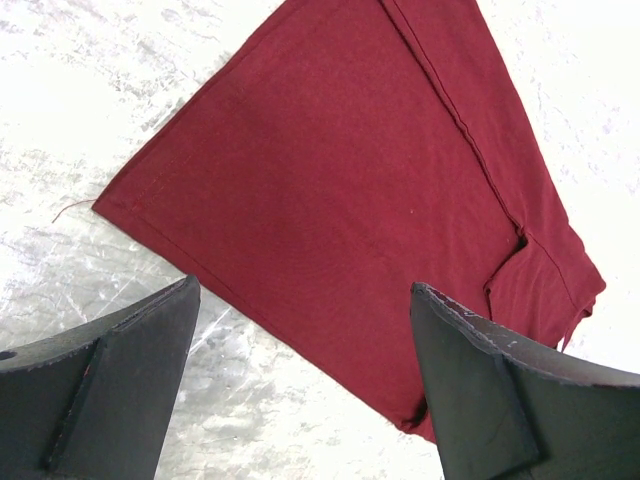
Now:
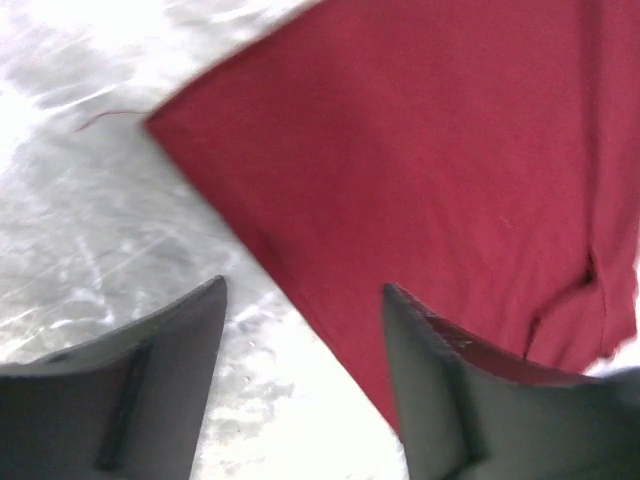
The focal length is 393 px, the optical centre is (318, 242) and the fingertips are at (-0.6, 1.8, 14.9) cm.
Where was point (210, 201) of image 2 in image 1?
[153, 250]
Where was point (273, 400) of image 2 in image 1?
[258, 404]
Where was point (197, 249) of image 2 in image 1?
[155, 287]
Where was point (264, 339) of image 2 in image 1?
[232, 350]
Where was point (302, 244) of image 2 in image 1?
[238, 267]
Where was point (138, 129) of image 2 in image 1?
[90, 212]
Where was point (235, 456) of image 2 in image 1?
[240, 461]
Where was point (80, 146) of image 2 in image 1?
[55, 232]
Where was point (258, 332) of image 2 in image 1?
[225, 345]
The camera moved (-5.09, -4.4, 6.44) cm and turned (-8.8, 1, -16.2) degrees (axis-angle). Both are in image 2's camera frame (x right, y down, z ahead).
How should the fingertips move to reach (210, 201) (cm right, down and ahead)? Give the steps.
Same point in image 1: (153, 250)
Lens distortion: small
Without the rotation = (153, 250) rotated by (8.8, -1, 16.2) degrees = (155, 141)
Parallax in y = 141 − 201 = -60 px
Pixels from centre = 141 − 242 = -101 px
Depth = (focal length × move down − pixels from centre × move ahead) ÷ parallax = (393 × (-4.4) − (-101) × 6.44) ÷ (-60) = (-1729.2 − (-650.44)) ÷ (-60) = -1078.76 ÷ (-60) = 18.0 cm
Right of the camera = (x − centre x) × depth ÷ focal length = (210 − 318) × 18.0 ÷ 393 = -4.9 cm
Down from the camera = (y − centre y) × depth ÷ focal length = (201 − 242) × 18.0 ÷ 393 = -1.9 cm
Offset = (right, down, depth) − fingertips = (-4.9, -1.9, 18.0) − (-0.6, 1.8, 14.9) = (-4.3, -3.7, 3.1) cm
Would the fingertips close on that exact spot? no
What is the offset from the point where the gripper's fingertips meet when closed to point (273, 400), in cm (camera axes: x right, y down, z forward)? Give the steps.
Same point in image 1: (258, 404)
Lens distortion: small
Without the rotation = (258, 404) rotated by (8.8, -1, 16.2) degrees = (221, 316)
Parallax in y = 316 − 400 = -84 px
Pixels from centre = 316 − 242 = 74 px
Depth = (focal length × move down − pixels from centre × move ahead) ÷ parallax = (393 × (-4.4) − 74 × 6.44) ÷ (-84) = (-1729.2 − 476.56) ÷ (-84) = -2205.76 ÷ (-84) = 26.3 cm
Right of the camera = (x − centre x) × depth ÷ focal length = (273 − 318) × 26.3 ÷ 393 = -3.0 cm
Down from the camera = (y − centre y) × depth ÷ focal length = (400 − 242) × 26.3 ÷ 393 = 10.6 cm
Offset = (right, down, depth) − fingertips = (-3.0, 10.6, 26.3) − (-0.6, 1.8, 14.9) = (-2.4, 8.8, 11.4) cm
Would the fingertips close on that exact spot? no
